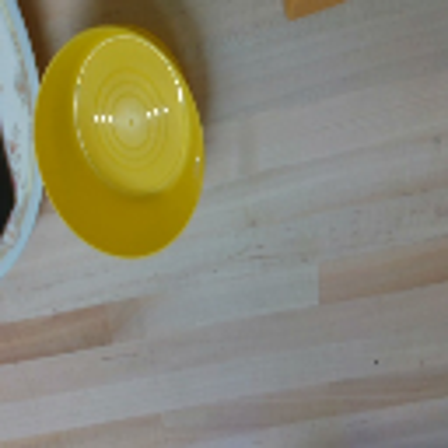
- The yellow bowl — how wide is it in reality? Answer in cm. Answer in JSON.
- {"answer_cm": 11}
- For this image, determine the depth of the yellow bowl. Answer in cm. Answer in JSON.
- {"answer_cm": 32}
